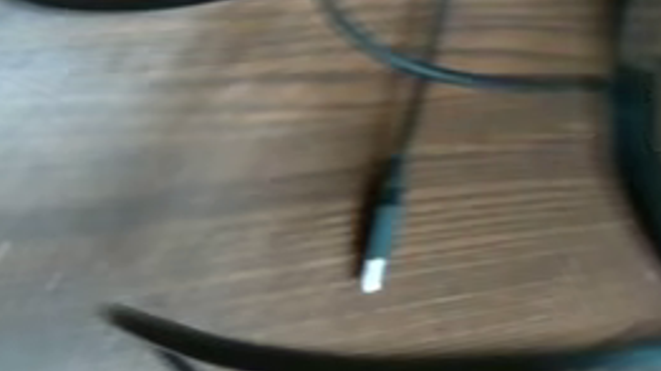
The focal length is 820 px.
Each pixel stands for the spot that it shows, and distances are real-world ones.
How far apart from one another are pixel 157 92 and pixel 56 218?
5.2 centimetres

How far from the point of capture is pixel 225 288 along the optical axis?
0.936ft

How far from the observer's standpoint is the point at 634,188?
37.4cm

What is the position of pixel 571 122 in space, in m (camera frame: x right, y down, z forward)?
(0.096, -0.024, 0.351)

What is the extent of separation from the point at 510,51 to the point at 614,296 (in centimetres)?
12.6

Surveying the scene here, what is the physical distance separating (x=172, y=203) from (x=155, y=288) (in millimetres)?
30

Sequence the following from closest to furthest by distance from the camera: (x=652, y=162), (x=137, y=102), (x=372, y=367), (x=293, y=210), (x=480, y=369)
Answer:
(x=137, y=102) < (x=293, y=210) < (x=372, y=367) < (x=480, y=369) < (x=652, y=162)

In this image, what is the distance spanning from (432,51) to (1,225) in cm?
16.5

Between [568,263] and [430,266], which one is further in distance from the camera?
[568,263]

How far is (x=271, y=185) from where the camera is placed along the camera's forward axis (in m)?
0.289

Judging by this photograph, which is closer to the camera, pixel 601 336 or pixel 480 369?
pixel 480 369

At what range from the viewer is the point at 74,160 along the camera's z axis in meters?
0.254

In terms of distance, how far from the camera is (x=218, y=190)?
10.99 inches

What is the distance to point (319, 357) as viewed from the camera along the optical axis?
1.014ft

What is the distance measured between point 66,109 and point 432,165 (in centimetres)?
13.9

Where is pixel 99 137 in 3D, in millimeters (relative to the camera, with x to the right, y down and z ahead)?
(-73, -15, 257)

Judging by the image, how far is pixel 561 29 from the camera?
0.340 meters

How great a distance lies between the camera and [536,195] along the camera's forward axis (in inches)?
13.67

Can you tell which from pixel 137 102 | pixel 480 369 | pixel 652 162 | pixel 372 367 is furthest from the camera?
pixel 652 162

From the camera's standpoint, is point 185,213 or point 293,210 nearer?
point 185,213

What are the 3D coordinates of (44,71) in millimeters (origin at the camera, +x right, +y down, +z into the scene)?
(-87, -34, 246)

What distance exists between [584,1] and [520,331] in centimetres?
13.5

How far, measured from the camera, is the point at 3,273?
0.247 metres
